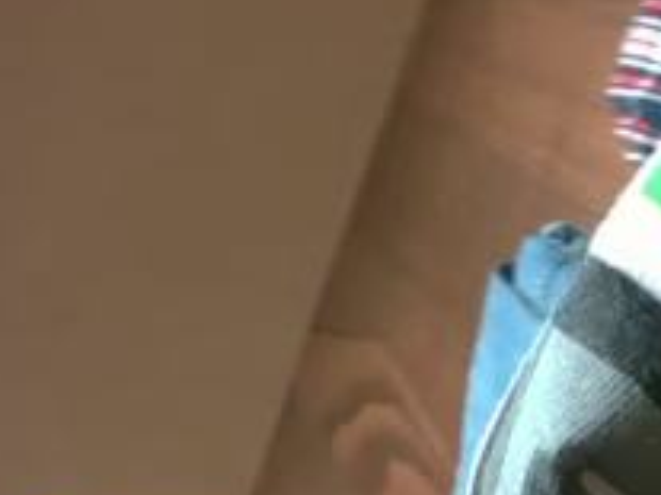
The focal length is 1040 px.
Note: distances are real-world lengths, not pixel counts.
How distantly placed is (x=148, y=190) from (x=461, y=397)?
29.9cm

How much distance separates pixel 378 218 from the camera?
2.716 feet

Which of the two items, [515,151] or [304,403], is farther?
[304,403]

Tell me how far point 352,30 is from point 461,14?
0.093 meters

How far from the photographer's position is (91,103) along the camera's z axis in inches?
30.95

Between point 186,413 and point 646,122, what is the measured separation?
54.1 cm

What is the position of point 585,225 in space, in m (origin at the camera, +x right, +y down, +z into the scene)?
(0.146, -0.013, 0.579)

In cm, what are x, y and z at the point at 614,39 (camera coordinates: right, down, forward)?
(16.7, -12.3, 59.1)

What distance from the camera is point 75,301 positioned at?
833 millimetres

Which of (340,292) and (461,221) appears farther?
(340,292)

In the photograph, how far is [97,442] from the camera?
879 millimetres

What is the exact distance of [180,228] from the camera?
83.9cm

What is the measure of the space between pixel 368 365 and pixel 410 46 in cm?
25.7

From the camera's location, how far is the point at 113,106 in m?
0.792

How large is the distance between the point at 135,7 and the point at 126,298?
219 mm

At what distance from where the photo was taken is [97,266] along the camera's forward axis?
2.716 ft

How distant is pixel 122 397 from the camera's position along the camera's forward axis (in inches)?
34.36

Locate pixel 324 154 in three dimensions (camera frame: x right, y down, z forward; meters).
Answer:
(-0.001, -0.074, 0.854)

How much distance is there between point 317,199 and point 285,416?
18.8cm

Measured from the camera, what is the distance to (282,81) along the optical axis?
822 millimetres
